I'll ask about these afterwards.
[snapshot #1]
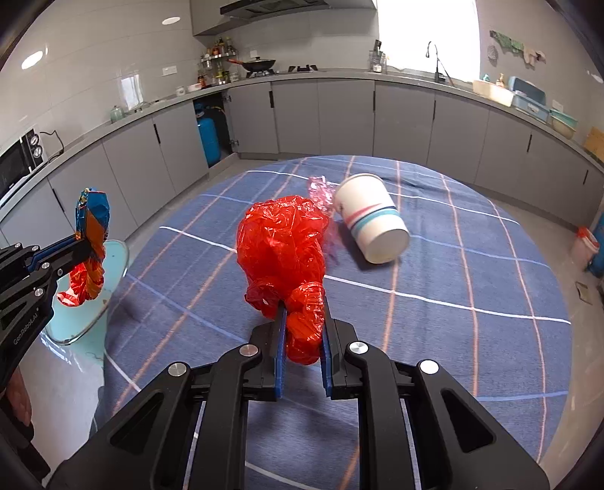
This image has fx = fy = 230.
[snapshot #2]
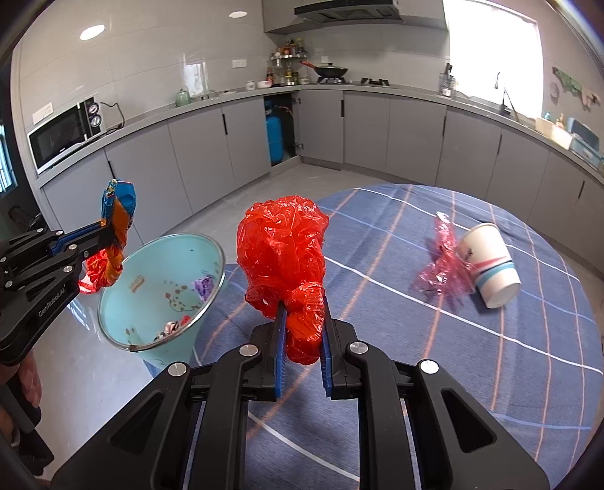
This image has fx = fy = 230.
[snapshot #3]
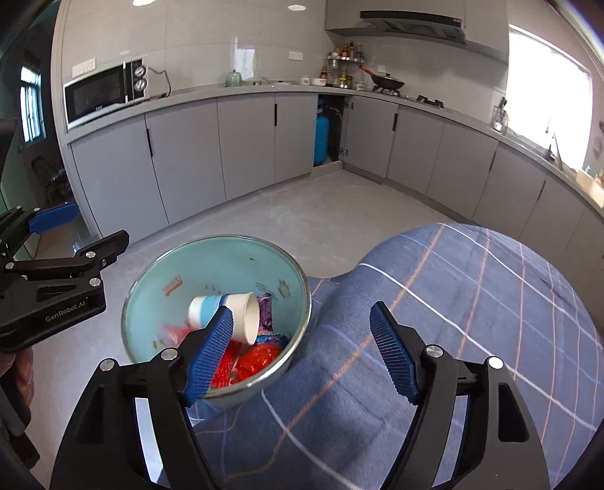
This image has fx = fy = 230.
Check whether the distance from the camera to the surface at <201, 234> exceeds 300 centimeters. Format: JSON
{"answer": false}
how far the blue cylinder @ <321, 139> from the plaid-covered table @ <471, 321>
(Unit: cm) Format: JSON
{"answer_cm": 191.1}
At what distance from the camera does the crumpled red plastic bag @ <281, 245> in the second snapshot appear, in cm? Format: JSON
{"answer_cm": 11.0}
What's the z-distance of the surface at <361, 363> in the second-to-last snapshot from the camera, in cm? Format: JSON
{"answer_cm": 7.0}
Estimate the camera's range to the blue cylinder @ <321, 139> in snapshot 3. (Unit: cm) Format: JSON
{"answer_cm": 182.8}
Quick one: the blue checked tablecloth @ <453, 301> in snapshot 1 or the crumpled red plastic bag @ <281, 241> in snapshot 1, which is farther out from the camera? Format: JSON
{"answer": "blue checked tablecloth"}
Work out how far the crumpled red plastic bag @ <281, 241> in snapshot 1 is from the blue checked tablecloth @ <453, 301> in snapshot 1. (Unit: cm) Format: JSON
{"answer_cm": 19.1}
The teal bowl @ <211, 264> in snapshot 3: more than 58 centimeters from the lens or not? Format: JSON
{"answer": false}
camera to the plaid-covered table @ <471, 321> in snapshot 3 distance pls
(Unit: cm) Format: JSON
{"answer_cm": 20.2}
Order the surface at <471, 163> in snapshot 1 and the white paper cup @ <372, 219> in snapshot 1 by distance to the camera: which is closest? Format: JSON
{"answer": "white paper cup @ <372, 219> in snapshot 1"}
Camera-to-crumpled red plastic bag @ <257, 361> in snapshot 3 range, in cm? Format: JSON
{"answer_cm": 27.6}
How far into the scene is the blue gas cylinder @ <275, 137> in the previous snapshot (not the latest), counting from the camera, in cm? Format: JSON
{"answer_cm": 188.3}
